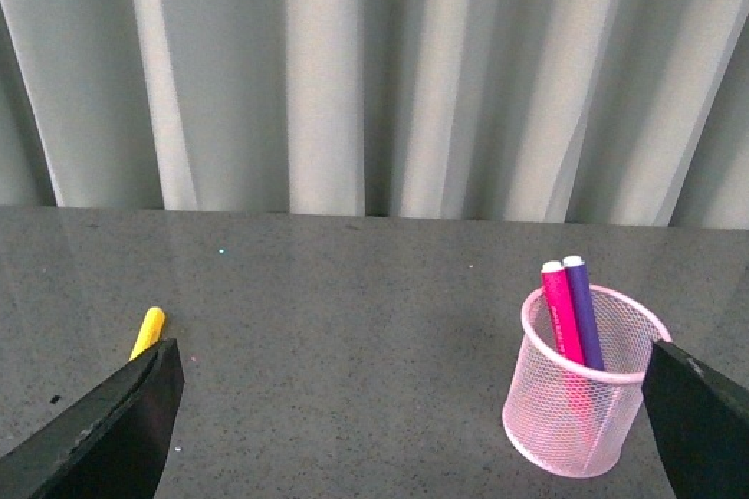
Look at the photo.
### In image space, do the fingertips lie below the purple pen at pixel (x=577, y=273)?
Yes.

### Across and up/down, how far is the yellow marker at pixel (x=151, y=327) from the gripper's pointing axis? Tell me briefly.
It's 17.3 cm left and 22.1 cm down.

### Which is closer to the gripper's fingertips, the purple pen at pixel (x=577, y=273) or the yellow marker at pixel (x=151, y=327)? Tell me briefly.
The purple pen is nearest.

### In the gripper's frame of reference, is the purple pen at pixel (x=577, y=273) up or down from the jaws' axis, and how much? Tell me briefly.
Shift 11.5 cm down.

